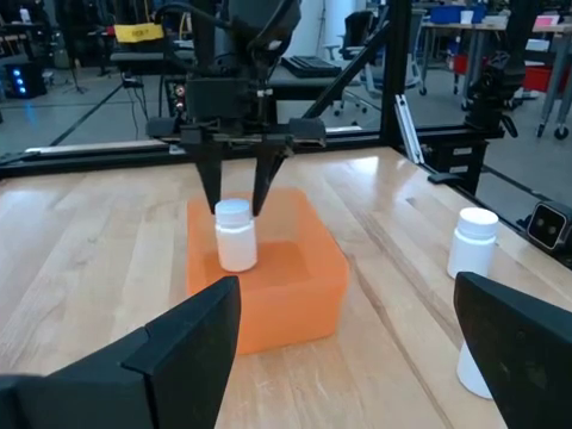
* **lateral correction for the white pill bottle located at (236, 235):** Left
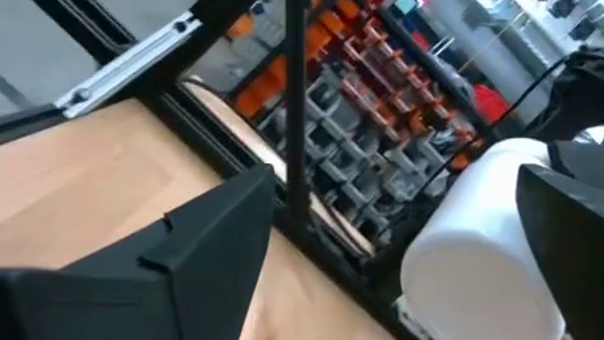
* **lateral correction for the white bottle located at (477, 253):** Right
